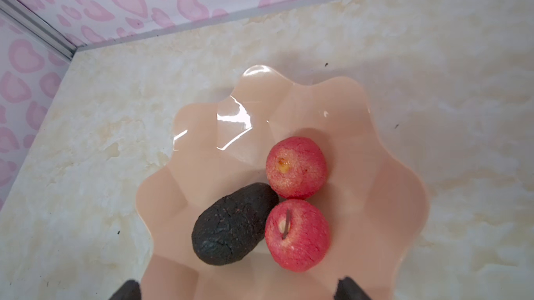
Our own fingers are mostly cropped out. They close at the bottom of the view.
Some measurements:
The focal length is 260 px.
In the photo, the red apple at (296, 231) is found to the right of the gripper.
Along the tool axis, the red apple at (296, 231) sits beyond the tool tip by 3.5 inches.
